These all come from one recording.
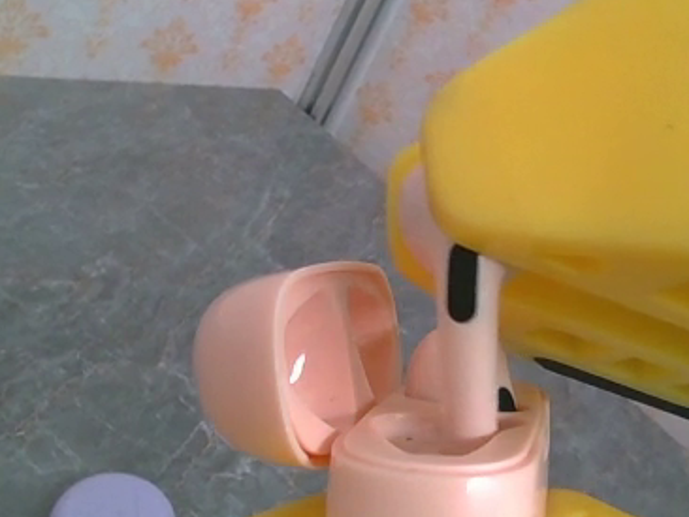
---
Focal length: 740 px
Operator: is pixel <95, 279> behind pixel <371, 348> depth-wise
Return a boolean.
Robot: true
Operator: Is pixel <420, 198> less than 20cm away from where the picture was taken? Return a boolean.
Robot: true
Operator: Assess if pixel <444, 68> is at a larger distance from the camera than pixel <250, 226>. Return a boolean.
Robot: true
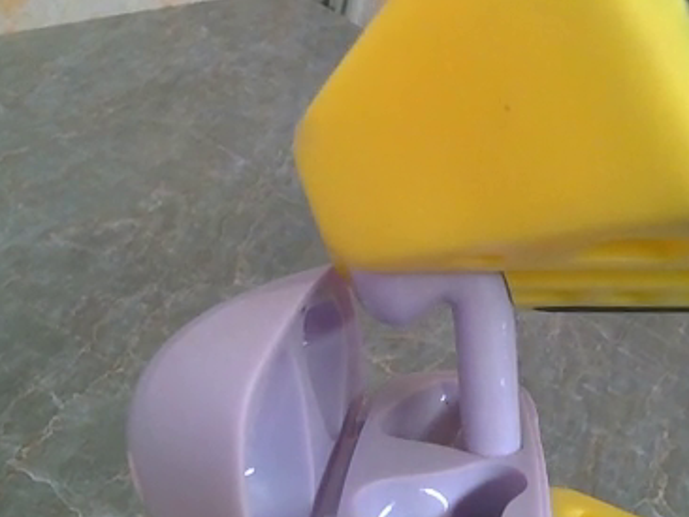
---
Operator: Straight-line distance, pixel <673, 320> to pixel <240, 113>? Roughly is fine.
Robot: around 34cm
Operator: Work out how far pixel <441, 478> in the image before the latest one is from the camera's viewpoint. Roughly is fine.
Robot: around 6cm
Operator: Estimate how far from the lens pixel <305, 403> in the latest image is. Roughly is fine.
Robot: around 8cm
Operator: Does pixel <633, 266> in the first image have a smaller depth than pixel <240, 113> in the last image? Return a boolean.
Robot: true
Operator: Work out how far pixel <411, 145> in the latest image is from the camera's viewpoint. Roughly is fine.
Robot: around 6cm
